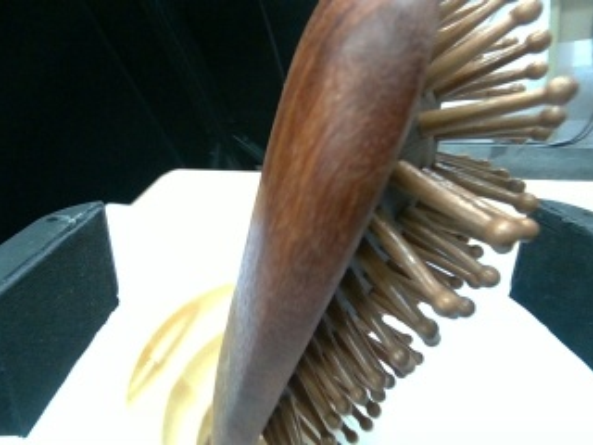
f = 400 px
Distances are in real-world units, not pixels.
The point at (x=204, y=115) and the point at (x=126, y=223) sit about 0.959 meters from each other.
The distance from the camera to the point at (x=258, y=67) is 1.343 meters.
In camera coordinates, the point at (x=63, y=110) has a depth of 1.066 meters.
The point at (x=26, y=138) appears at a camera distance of 1.008 meters.
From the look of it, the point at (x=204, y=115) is 1.356 meters from the camera.
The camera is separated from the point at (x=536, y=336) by 0.221 meters.
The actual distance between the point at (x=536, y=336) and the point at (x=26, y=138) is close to 1.173 meters.
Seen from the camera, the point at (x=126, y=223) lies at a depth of 0.475 meters.
